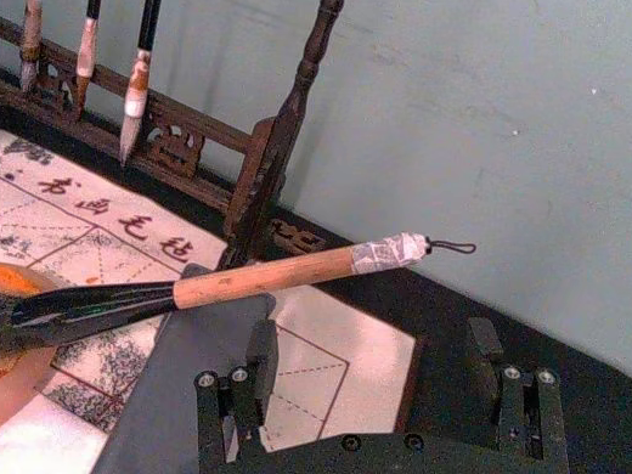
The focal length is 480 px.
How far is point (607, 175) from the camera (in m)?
0.378
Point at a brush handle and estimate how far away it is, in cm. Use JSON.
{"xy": [400, 249], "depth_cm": 20.9}
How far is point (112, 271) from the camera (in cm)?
31.2
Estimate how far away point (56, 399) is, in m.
0.231
